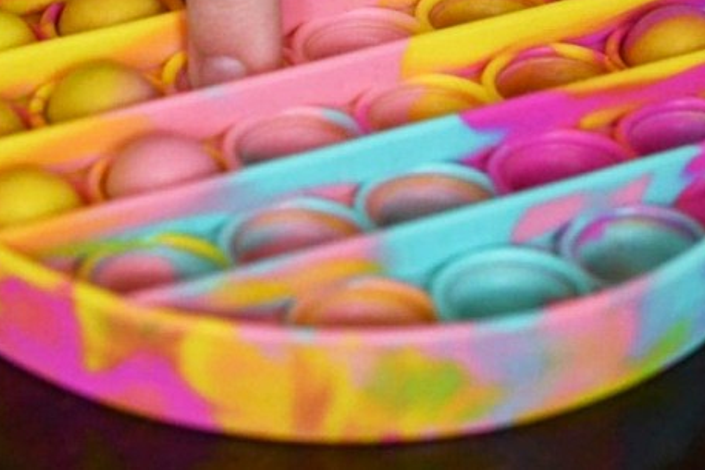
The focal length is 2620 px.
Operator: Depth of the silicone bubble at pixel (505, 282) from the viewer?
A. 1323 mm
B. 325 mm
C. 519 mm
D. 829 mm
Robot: B
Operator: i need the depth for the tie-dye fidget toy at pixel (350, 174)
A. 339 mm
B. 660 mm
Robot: A
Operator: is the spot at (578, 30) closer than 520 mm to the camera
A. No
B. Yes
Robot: B
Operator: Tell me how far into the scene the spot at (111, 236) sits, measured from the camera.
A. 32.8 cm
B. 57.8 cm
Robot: A
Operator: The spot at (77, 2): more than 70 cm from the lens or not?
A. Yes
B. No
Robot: B
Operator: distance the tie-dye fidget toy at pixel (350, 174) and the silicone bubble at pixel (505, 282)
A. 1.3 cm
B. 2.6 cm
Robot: B
